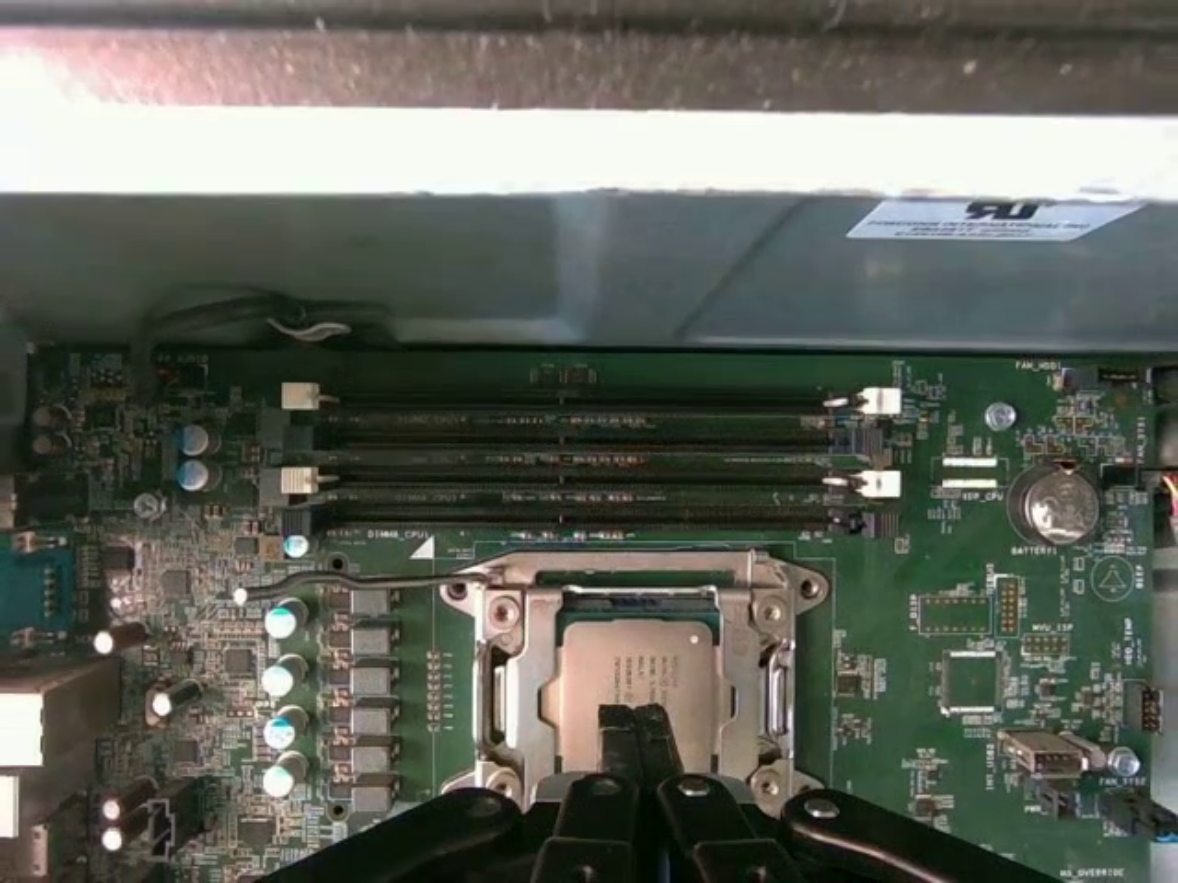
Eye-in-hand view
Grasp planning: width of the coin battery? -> approx. 0.8 inches
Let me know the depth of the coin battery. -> approx. 7.5 inches
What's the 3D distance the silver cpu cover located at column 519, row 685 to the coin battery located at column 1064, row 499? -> approx. 6.0 inches
